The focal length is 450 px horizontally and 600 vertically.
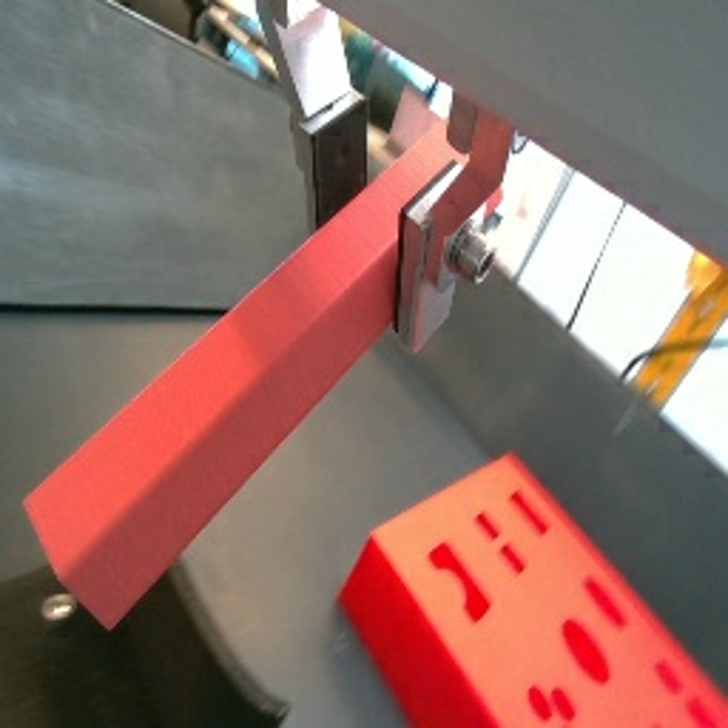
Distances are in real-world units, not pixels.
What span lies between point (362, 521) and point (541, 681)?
14.8cm

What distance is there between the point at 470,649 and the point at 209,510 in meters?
0.194

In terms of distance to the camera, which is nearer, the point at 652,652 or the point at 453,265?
the point at 453,265

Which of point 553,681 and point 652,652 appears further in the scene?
point 652,652

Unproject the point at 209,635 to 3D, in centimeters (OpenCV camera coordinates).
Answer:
(-5.7, 8.0, 17.2)

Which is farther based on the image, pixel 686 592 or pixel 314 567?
pixel 686 592

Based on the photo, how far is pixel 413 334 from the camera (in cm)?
13.6

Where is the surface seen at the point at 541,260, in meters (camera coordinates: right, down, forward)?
(0.263, -0.110, 0.627)

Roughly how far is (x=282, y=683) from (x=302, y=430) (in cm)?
17.6

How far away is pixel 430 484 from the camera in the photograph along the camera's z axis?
1.443 ft

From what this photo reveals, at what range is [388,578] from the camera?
0.869ft

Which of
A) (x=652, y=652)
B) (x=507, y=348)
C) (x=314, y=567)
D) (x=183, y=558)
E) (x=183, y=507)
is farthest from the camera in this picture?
(x=507, y=348)

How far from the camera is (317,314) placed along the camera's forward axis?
112mm

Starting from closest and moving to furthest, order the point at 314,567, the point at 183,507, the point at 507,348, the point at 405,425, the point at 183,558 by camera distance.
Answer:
1. the point at 183,507
2. the point at 183,558
3. the point at 314,567
4. the point at 405,425
5. the point at 507,348

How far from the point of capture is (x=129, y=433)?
0.100 metres

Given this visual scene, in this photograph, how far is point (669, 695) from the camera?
12.44 inches

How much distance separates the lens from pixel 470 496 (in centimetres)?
35.6

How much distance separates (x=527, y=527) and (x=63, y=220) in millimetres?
412

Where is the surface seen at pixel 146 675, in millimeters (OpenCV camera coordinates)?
(-94, 105, 198)

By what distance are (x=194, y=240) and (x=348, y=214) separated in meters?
0.342

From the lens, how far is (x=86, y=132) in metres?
0.358

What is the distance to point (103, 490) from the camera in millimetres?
94

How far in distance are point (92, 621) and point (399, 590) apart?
158mm
